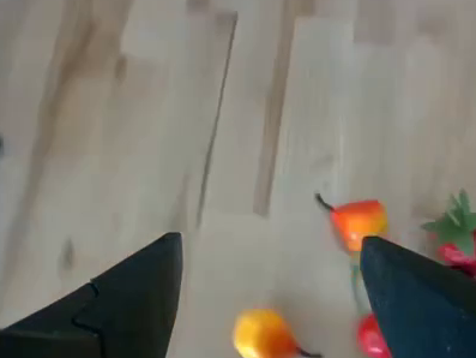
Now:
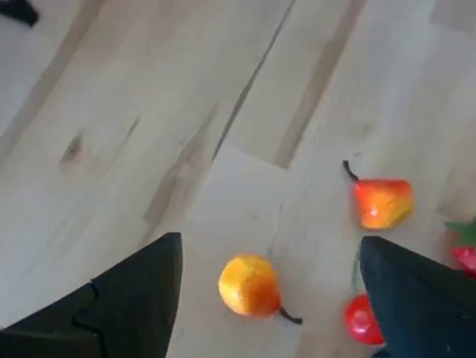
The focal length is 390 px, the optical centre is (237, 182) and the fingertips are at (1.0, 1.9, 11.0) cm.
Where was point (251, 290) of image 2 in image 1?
[264, 343]
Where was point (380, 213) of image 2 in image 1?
[360, 234]
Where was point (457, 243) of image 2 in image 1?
[436, 242]
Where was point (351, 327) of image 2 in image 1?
[367, 348]
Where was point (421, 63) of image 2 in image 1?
[357, 83]
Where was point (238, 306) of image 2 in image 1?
out of view
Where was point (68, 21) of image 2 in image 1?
[31, 137]
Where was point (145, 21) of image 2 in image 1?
[100, 117]
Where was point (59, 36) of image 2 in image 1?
[25, 153]
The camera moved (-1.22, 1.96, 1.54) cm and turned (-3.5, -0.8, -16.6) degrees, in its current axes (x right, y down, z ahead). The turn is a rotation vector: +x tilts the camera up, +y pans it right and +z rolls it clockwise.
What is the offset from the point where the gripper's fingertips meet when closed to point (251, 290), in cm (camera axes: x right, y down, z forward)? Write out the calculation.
Match in image 1: (264, 343)
Lens distortion: small
Corrected for the turn = (264, 343) rotated by (3.5, 0.8, 16.6) degrees = (226, 318)
Shift in y = 318 − 290 = 28 px
Pixels from centre = 318 − 182 = 136 px
Depth = (focal length × move down − pixels from centre × move ahead) / shift = (390 × 1.96 − 136 × 1.54) / 28 = (764.4 − 209.44) / 28 = 554.96 / 28 = 19.8 cm
Right of the camera = (x − centre x) × depth / focal length = (251 − 237) × 19.8 / 390 = 0.7 cm
Down from the camera = (y − centre y) × depth / focal length = (290 − 182) × 19.8 / 390 = 5.5 cm
From the fingertips = (right, down, depth) − fingertips = (0.7, 5.5, 19.8) − (1.0, 1.9, 11.0) = (-0.3, 3.6, 8.8) cm
Between the fingers? no
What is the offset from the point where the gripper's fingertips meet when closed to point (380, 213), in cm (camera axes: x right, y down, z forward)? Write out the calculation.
Match in image 1: (360, 234)
Lens distortion: small
Corrected for the turn = (360, 234) rotated by (3.5, 0.8, 16.6) degrees = (348, 244)
Shift in x = 348 − 380 = -32 px
Pixels from centre = 348 − 237 = 111 px
Depth = (focal length × move right − pixels from centre × move ahead) / shift = (390 × (-1.22) − 111 × 1.54) / (-32) = (-475.8 − 170.94) / (-32) = -646.74 / (-32) = 20.2 cm
Right of the camera = (x − centre x) × depth / focal length = (380 − 237) × 20.2 / 390 = 7.4 cm
Down from the camera = (y − centre y) × depth / focal length = (213 − 182) × 20.2 / 390 = 1.6 cm
From the fingertips = (right, down, depth) − fingertips = (7.4, 1.6, 20.2) − (1.0, 1.9, 11.0) = (6.4, -0.3, 9.2) cm
Between the fingers? no
